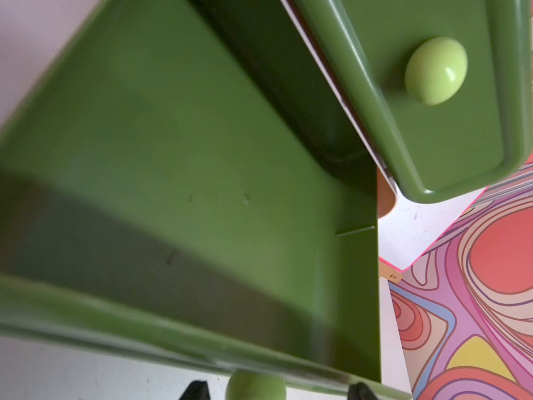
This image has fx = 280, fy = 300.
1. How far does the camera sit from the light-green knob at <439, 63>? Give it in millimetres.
about 113 mm
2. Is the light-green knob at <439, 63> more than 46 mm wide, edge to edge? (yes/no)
no
